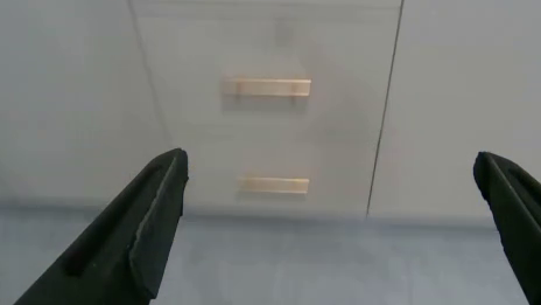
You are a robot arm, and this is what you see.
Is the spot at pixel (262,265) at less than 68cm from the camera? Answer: No
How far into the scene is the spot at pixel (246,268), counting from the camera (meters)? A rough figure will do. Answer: It's roughly 0.87m from the lens.
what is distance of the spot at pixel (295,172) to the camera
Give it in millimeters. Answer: I'd say 836mm.
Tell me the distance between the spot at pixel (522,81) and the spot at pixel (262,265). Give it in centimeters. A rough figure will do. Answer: ~64cm
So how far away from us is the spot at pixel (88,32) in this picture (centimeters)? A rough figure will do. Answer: Approximately 67cm.
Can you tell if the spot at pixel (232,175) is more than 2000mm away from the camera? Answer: No
